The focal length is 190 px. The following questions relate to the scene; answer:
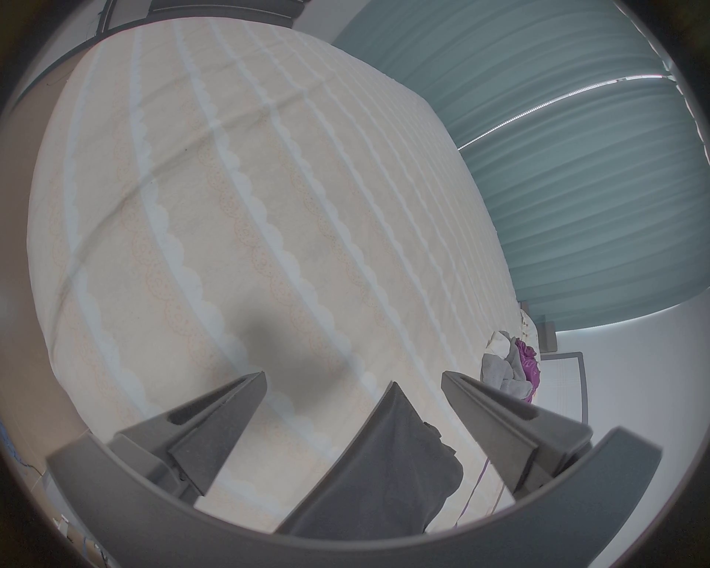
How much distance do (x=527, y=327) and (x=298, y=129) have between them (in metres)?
1.520

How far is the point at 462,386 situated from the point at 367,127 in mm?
404

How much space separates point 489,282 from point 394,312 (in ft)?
1.789

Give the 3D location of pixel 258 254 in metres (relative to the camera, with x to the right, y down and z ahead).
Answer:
(-0.079, -0.025, 0.148)

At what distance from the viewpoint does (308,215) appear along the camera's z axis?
18.6 cm

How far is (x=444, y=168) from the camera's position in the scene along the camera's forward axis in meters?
0.536

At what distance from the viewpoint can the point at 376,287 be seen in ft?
0.737

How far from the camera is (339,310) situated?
0.187 metres

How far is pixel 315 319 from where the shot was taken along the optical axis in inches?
6.64

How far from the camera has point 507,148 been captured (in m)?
0.875

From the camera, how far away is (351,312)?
0.640ft

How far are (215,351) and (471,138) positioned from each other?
1.636m

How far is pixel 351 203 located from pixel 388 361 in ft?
0.640

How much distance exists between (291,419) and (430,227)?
367 millimetres

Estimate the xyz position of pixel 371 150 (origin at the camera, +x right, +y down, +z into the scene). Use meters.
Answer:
(0.029, -0.225, 0.282)

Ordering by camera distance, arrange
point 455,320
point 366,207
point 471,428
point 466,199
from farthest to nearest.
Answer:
1. point 466,199
2. point 455,320
3. point 366,207
4. point 471,428

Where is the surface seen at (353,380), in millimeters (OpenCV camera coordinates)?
(-1, 96, 180)

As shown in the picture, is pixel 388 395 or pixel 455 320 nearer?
pixel 388 395

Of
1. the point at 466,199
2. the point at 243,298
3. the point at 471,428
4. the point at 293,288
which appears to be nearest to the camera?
the point at 471,428

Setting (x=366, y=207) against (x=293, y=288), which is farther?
(x=366, y=207)

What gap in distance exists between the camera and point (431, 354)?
0.270m

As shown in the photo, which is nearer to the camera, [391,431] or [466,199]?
[391,431]

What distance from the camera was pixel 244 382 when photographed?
0.075 meters
